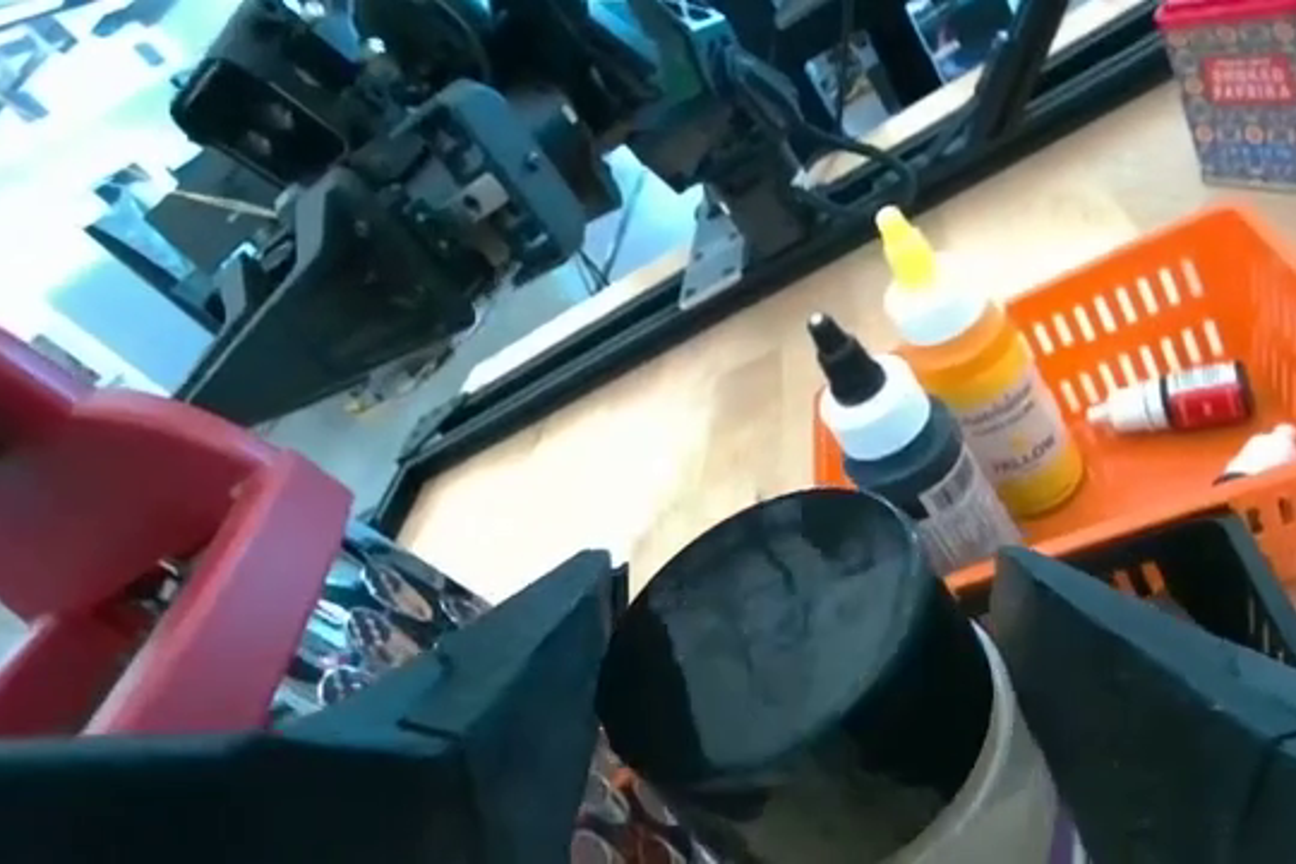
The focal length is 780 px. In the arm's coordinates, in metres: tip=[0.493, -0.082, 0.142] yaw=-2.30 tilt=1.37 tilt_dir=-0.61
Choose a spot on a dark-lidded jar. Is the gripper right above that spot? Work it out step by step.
Dark-lidded jar: pixel (798, 649)
Spot straight below the gripper: below the picture
Offset right in the picture ≈ 0.003 m
Offset up in the picture ≈ -0.021 m (as if seen from straight overhead; perspective puts the point's pixel above the landing spot)
Picture right, in the arm's axes = (cos(yaw), sin(yaw)) = (cos(-2.30), sin(-2.30)) = (-0.666, -0.746)
Picture up, in the arm's axes = (-sin(yaw), cos(yaw)) = (0.746, -0.666)
Move = offset right × picture right + offset up × picture up = 0.003 × (-0.666, -0.746) + (-0.021) × (0.746, -0.666) = (-0.018, 0.012) m
Goal = tip + move = (0.493, -0.082) + (-0.018, 0.012) = (0.475, -0.070) m
Distance to move = √((-0.018)² + 0.012²) = 0.022 m
Lined up (within 0.02 m)? 0.022 ≥ 0.02, so no
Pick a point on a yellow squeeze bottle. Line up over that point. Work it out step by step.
Yellow squeeze bottle: pixel (987, 387)
Spot straight below the gripper: below the picture
Offset right in the picture ≈ 0.037 m
Offset up in the picture ≈ 0.124 m
Picture right, in the arm's axes = (cos(yaw), sin(yaw)) = (cos(-2.30), sin(-2.30)) = (-0.666, -0.746)
Picture up, in the arm's axes = (-sin(yaw), cos(yaw)) = (0.746, -0.666)
Move = offset right × picture right + offset up × picture up = 0.037 × (-0.666, -0.746) + 0.124 × (0.746, -0.666) = (0.068, -0.110) m
Goal = tip + move = (0.493, -0.082) + (0.068, -0.110) = (0.561, -0.192) m
Distance to move = √(0.068² + (-0.110)²) = 0.129 m
Lined up already (within 0.02 m)? 0.129 ≥ 0.02, so no
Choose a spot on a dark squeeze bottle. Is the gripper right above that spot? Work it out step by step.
Dark squeeze bottle: pixel (898, 445)
Spot straight below the gripper: below the picture
Offset right in the picture ≈ 0.009 m
Offset up in the picture ≈ 0.092 m
Picture right, in the arm's axes = (cos(yaw), sin(yaw)) = (cos(-2.30), sin(-2.30)) = (-0.666, -0.746)
Picture up, in the arm's axes = (-sin(yaw), cos(yaw)) = (0.746, -0.666)
Move = offset right × picture right + offset up × picture up = 0.009 × (-0.666, -0.746) + 0.092 × (0.746, -0.666) = (0.063, -0.068) m
Goal = tip + move = (0.493, -0.082) + (0.063, -0.068) = (0.556, -0.150) m
Distance to move = √(0.063² + (-0.068)²) = 0.093 m
Lined up (within 0.02 m)? 0.093 ≥ 0.02, so no
